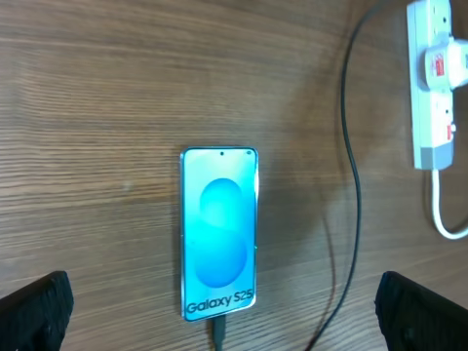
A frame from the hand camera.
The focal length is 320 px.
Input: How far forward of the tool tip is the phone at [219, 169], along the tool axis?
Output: The phone at [219, 169]: 16.4 centimetres.
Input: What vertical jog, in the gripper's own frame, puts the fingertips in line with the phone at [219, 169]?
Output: Shift 3.6 centimetres down.
